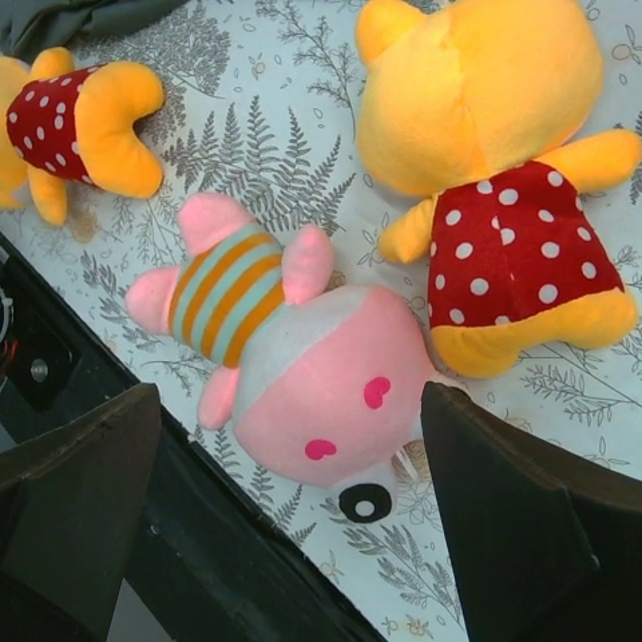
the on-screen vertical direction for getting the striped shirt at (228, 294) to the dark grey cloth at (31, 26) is up
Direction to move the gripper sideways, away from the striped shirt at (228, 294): right.
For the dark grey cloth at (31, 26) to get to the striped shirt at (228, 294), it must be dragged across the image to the right.
